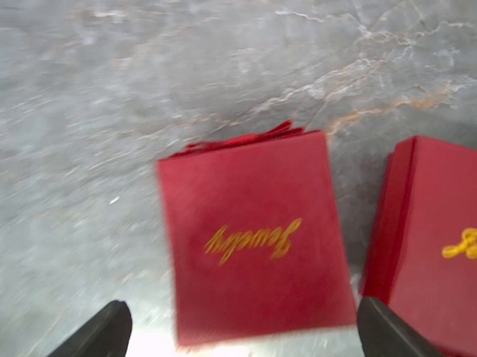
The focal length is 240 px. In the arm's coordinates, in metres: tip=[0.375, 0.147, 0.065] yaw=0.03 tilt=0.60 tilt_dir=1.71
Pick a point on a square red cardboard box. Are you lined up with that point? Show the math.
Square red cardboard box: pixel (261, 266)
Where the gripper would land if lowered vertically: (248, 295)
Gap right in the image ≈ 0.006 m
Gap up in the image ≈ 0.013 m
Image right, in the arm's axes = (cos(yaw), sin(yaw)) = (cos(0.03), sin(0.03)) = (1.000, 0.030)
Image up, in the arm's axes = (-sin(yaw), cos(yaw)) = (-0.030, 1.000)
Move = gap right × image right + gap up × image up = 0.006 × (1.000, 0.030) + 0.013 × (-0.030, 1.000) = (0.006, 0.013) m
Goal = tip + move = (0.375, 0.147) + (0.006, 0.013) = (0.381, 0.160) m
Length of the move = √(0.006² + 0.013²) = 0.014 m
Lined up (within 0.02 m)? 0.014 < 0.02, so yes
